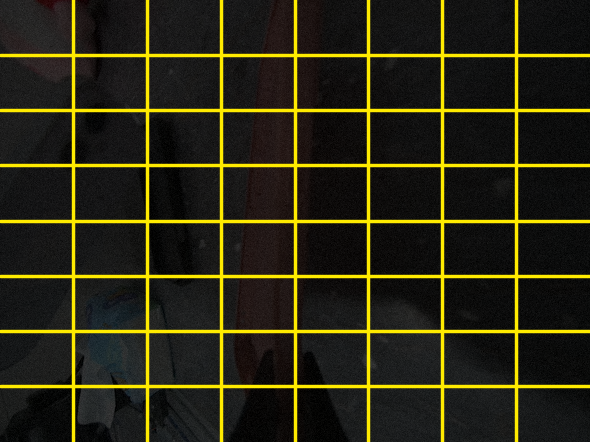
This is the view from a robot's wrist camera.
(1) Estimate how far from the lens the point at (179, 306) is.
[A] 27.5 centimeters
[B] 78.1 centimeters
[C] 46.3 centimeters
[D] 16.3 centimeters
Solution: A
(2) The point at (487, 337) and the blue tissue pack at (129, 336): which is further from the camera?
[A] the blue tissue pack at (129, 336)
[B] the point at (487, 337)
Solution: A
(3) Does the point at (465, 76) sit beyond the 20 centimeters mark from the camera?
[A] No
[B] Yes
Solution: A
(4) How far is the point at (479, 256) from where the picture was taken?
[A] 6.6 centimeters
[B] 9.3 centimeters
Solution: B
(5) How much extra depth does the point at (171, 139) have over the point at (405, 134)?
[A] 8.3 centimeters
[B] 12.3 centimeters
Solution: B
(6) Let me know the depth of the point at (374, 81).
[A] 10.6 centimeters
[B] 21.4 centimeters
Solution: A
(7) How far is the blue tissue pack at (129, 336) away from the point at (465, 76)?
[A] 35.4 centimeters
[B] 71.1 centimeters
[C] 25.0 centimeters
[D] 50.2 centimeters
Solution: A
